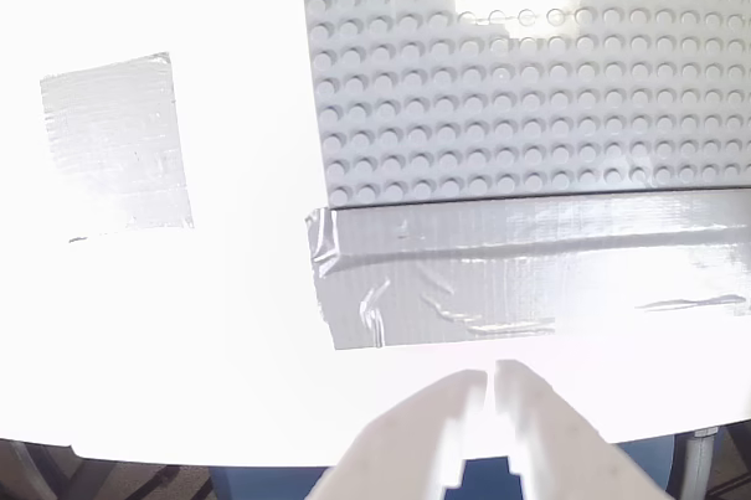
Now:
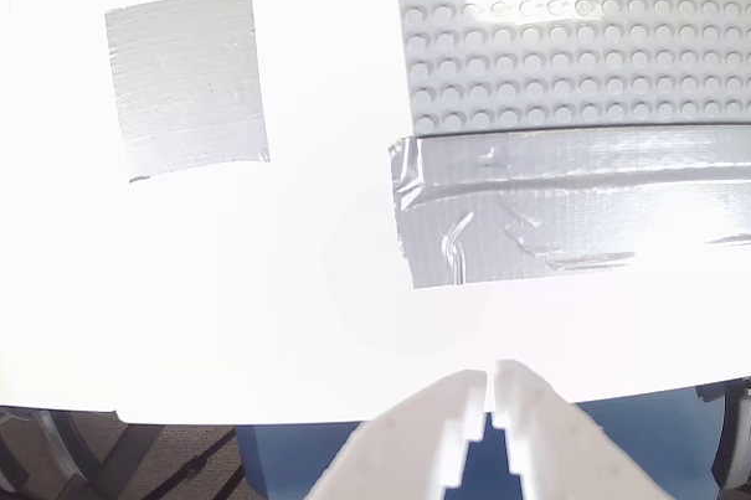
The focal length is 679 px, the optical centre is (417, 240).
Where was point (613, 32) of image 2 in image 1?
[533, 101]
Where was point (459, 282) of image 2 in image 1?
[379, 345]
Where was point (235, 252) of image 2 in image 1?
[167, 311]
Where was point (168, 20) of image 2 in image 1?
[96, 90]
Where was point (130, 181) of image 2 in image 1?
[69, 241]
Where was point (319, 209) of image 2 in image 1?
[242, 274]
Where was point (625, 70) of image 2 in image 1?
[544, 139]
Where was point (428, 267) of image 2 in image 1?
[348, 330]
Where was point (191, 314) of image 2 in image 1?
[132, 364]
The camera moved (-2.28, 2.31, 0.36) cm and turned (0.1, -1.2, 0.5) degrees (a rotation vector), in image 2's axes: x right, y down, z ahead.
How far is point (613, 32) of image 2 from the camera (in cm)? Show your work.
In image 1: (533, 101)
Lens distortion: too large to triangulate
Depth ≈ 19.5 cm
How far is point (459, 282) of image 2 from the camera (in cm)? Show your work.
In image 1: (379, 345)
Lens distortion: small
Without the rotation = (379, 345) rotated by (-0.1, 1.2, -0.5) degrees = (394, 346)
Shift in x = 394 − 459 = -65 px
Pixels from centre = 394 − 417 = -23 px
Depth = (focal length × move right − pixels from centre × move ahead) / shift = (679 × (-2.28) − (-23) × 0.36) / (-65) = (-1548.12 − (-8.28)) / (-65) = -1539.84 / (-65) = 23.7 cm
